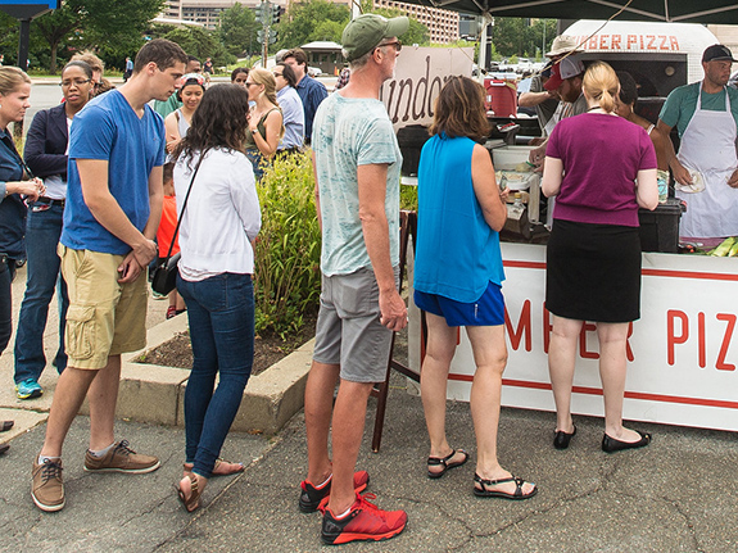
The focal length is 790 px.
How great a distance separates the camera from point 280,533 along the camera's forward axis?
320 cm

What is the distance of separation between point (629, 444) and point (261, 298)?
8.34 ft

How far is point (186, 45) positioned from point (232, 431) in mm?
67264

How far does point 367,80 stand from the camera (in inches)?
118

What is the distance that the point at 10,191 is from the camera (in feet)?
12.9

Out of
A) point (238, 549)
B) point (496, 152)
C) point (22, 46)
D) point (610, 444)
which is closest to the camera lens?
point (238, 549)

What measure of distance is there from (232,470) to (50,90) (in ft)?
109

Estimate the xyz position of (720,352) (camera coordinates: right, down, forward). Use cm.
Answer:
(182, 39, 410)

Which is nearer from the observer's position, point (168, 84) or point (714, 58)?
point (168, 84)

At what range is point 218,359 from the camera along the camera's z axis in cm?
343

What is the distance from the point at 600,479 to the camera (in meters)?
3.62

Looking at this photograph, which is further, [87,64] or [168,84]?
[87,64]

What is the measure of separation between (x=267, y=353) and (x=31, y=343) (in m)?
1.38

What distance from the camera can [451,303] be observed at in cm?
347

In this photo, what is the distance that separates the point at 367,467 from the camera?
3.79 metres

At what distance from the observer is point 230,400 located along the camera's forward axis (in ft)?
11.2

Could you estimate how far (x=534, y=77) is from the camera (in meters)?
7.60

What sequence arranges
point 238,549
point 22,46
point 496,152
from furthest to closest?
point 22,46 > point 496,152 > point 238,549

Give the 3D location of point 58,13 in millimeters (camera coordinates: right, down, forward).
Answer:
(-22504, -19065, 57628)

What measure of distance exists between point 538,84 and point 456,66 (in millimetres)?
2825

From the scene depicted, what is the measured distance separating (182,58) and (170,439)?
6.36 ft

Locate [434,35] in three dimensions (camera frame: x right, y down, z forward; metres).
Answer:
(0.71, -2.62, 8.62)

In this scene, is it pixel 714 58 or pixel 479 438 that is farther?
pixel 714 58
